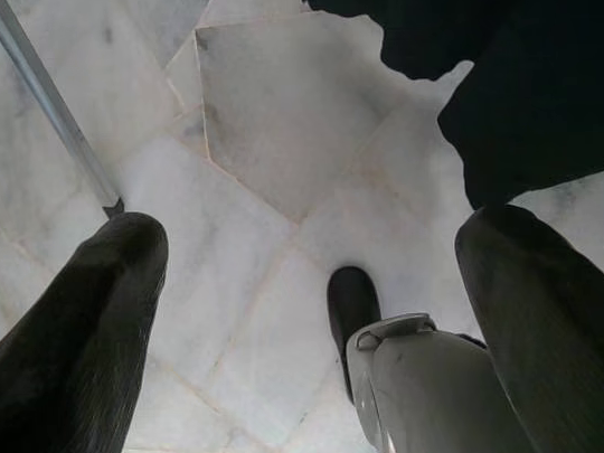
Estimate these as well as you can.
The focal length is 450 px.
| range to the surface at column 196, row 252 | 64.6 cm |
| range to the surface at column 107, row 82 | 66.2 cm |
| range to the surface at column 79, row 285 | 6.5 cm |
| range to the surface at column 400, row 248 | 62.5 cm |
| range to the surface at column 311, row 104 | 63.9 cm |
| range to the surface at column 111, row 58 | 66.4 cm |
